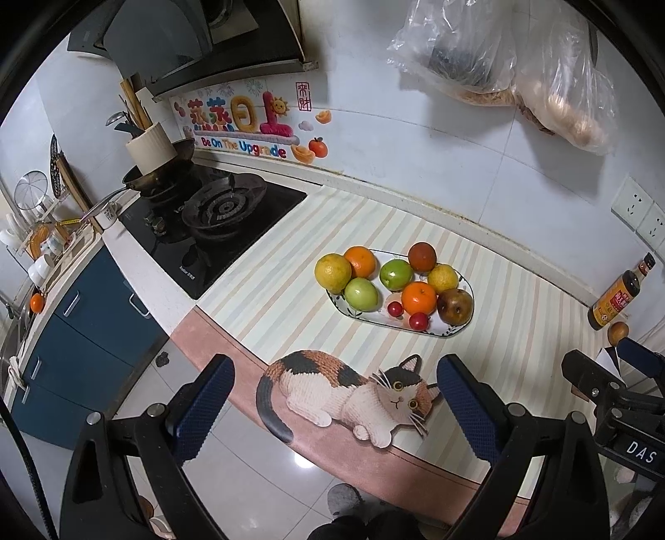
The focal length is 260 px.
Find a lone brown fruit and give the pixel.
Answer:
(617, 331)

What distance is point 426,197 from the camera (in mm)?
555

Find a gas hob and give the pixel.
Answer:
(215, 224)

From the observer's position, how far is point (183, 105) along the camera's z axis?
728 mm

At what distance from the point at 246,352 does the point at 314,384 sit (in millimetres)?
134

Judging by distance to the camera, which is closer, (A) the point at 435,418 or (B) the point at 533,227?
(A) the point at 435,418

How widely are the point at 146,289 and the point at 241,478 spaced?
3.092 ft

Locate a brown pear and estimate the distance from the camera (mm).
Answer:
(456, 306), 373 mm

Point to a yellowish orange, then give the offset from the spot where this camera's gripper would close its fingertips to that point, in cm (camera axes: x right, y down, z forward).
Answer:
(333, 272), offset (-0.2, -5.1, 28.2)

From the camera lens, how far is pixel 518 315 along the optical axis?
0.425 meters

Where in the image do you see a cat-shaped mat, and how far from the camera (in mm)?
(349, 393), 374 mm

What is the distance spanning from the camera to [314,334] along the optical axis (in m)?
0.437

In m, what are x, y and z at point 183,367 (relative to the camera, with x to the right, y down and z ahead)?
(-0.831, 0.467, 1.176)

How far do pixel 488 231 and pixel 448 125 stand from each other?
25.8 centimetres

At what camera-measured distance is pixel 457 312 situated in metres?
0.373

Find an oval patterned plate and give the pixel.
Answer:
(446,332)

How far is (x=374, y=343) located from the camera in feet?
1.382

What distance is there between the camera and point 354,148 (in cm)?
56.2

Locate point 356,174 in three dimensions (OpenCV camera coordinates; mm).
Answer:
(56, -282, 622)

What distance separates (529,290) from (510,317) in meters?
0.108

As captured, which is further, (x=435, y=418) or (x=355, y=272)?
(x=355, y=272)

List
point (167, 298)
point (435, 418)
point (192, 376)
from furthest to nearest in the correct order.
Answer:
point (192, 376) → point (167, 298) → point (435, 418)

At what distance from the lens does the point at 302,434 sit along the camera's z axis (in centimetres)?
33.7
